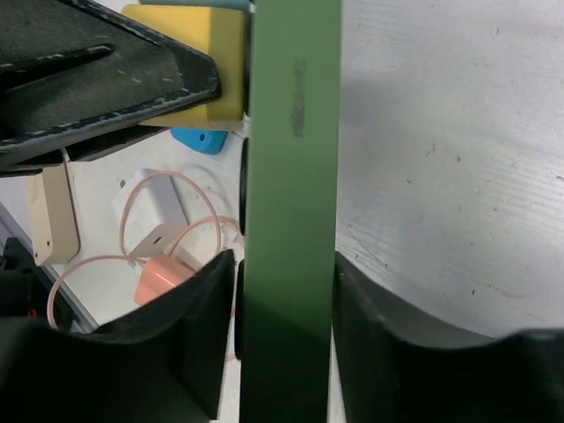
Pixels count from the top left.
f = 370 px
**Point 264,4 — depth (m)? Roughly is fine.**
The camera is 0.12 meters from point 264,4.

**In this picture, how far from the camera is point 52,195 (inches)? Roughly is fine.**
It's 16 inches away.

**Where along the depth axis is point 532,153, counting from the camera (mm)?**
Somewhere near 171 millimeters.

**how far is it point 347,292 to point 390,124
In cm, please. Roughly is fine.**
I'd say 14 centimeters.

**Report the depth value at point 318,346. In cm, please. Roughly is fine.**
Point 318,346 sits about 11 centimeters away.

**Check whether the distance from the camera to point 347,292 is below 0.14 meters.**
Yes

